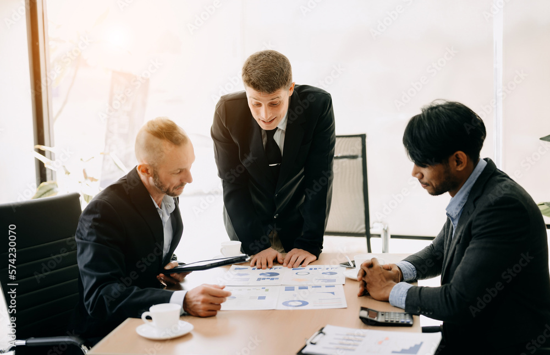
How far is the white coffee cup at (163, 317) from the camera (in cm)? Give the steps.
Edges: (141, 317), (179, 317)
Real size: about 9.4 cm
Size in the image = 179 - 141 = 38 px
Focal length: about 410 px
Depth = focal length * real size / size in the image = 410 * 9.4 / 38 = 101.4 cm
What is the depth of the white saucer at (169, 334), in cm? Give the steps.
Edges: (136, 332), (193, 327)
Real size: about 14.3 cm
Size in the image = sqrt((193 - 136)^2 + (332 - 327)^2) = 57 px
Depth = focal length * real size / size in the image = 410 * 14.3 / 57 = 102.9 cm
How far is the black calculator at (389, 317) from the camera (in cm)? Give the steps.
Edges: (359, 315), (413, 322)
Real size: about 14.4 cm
Size in the image = sqrt((413 - 359)^2 + (322 - 315)^2) = 54 px
Depth = focal length * real size / size in the image = 410 * 14.4 / 54 = 109.3 cm
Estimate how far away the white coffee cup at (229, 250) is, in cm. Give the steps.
Edges: (220, 248), (240, 248)
Real size: about 8.2 cm
Size in the image = 240 - 220 = 20 px
Depth = focal length * real size / size in the image = 410 * 8.2 / 20 = 168.1 cm
